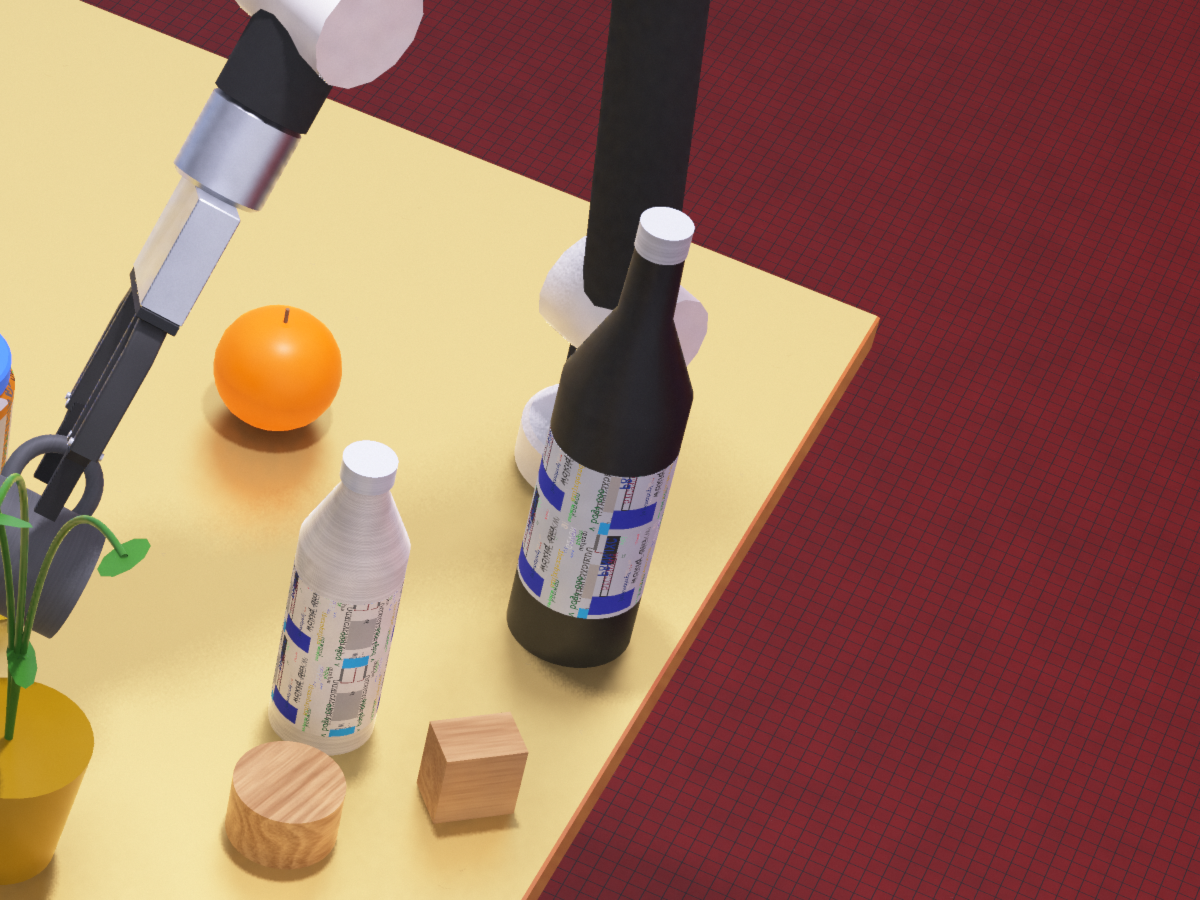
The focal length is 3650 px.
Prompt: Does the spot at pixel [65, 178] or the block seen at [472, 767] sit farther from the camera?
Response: spot at pixel [65, 178]

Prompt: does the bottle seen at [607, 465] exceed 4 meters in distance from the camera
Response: No

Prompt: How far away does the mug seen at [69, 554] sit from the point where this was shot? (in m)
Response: 1.93

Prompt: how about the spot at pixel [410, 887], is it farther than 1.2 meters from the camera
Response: Yes

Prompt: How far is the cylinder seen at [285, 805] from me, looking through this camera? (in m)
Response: 1.97

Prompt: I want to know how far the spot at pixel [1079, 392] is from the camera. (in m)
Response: 3.79

